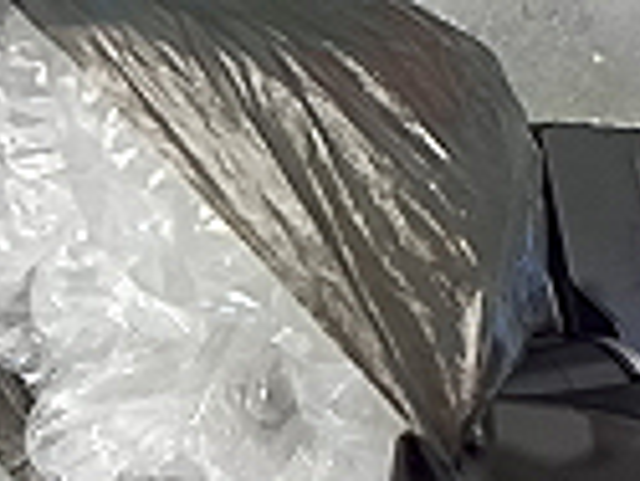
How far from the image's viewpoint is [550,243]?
1.578 ft

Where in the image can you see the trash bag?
(391, 166)

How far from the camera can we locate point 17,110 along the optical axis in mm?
153

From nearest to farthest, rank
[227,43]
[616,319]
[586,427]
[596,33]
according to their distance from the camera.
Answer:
[227,43] < [586,427] < [616,319] < [596,33]

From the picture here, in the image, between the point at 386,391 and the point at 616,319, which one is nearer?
the point at 386,391

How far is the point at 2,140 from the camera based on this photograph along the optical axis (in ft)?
0.511

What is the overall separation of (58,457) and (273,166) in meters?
0.122

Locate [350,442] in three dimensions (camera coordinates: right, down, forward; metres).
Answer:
(0.009, 0.059, 0.136)

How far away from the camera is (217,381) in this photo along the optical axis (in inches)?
5.86

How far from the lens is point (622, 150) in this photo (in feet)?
1.664

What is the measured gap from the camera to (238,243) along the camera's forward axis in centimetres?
13.9

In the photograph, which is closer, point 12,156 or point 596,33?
point 12,156

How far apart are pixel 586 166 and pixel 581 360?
23.7 centimetres

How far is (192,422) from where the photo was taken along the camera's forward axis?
0.151 m

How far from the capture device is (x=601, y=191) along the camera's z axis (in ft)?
1.610

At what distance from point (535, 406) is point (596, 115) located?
2.726ft

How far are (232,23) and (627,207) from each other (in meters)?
0.502

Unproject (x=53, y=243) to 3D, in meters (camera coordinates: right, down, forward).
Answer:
(-0.087, 0.001, 0.158)
